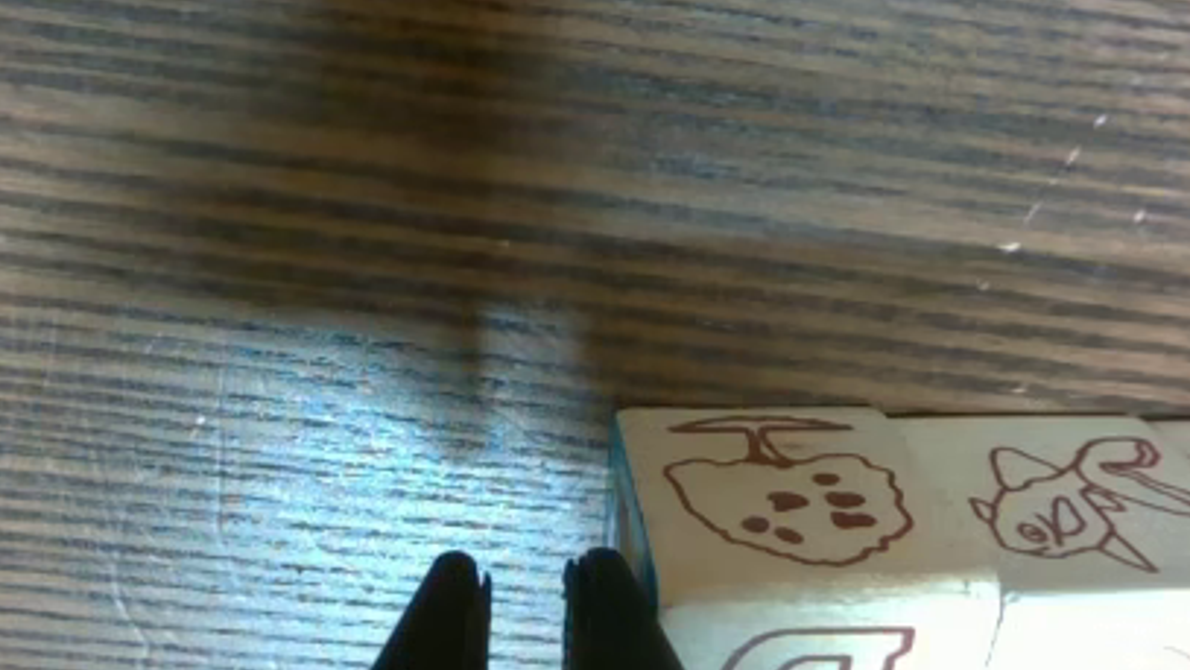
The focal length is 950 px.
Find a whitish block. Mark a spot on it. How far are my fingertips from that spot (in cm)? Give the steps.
Where the fingertips would meet: at (502, 604), depth ≈ 9.5 cm
Whitish block: at (811, 569), depth ≈ 8.1 cm
Forward = object depth - fingertip depth = 8.1 - 9.5 = -1.4 cm
Right of the fingertips ≈ 2.6 cm
Down from the fingertips ≈ -0.8 cm
Distance = sqrt(forward^2 + right^2 + down^2) = sqrt((-1.4)^2 + 2.6^2 + (-0.8)^2) = 3.1 cm
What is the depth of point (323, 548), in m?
0.113
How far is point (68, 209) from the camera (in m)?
0.096
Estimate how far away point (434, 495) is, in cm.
11.0
